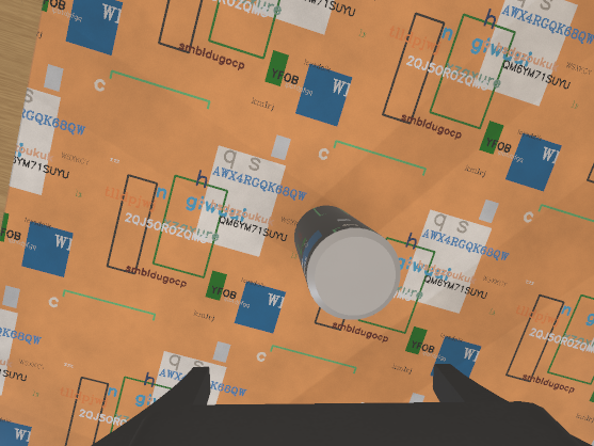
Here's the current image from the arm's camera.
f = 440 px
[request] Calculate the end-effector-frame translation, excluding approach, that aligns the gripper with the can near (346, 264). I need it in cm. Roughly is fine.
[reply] Right by 2 centimetres; up by 1 centimetre.
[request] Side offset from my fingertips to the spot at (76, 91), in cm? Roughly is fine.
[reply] Left by 18 centimetres.
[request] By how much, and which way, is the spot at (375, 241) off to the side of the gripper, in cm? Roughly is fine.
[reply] Right by 4 centimetres.
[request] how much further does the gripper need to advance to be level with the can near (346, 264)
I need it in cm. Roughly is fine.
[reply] Roughly 10 centimetres.
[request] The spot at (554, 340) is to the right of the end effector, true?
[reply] Yes.
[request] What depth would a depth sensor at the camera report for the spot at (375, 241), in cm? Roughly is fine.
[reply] Roughly 24 centimetres.
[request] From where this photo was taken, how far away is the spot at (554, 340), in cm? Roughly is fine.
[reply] Roughly 40 centimetres.
